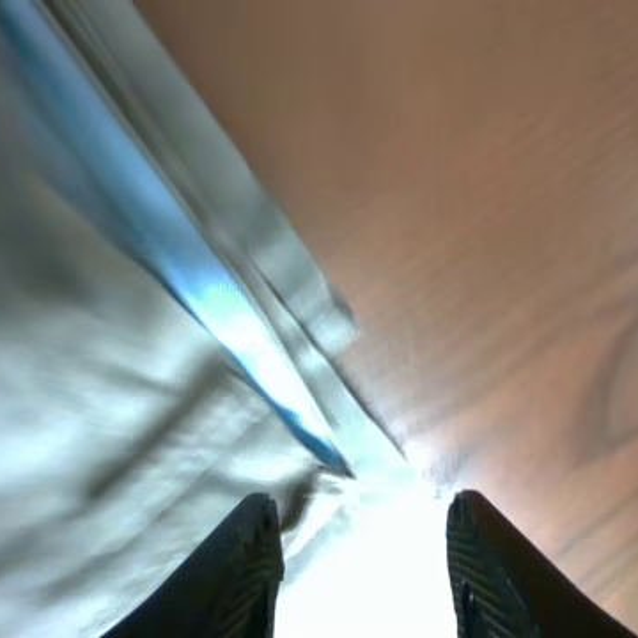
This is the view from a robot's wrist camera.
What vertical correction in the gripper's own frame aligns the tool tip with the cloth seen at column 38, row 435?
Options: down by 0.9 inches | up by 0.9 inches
down by 0.9 inches

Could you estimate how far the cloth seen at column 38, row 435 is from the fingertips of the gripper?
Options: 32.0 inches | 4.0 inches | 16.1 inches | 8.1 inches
4.0 inches

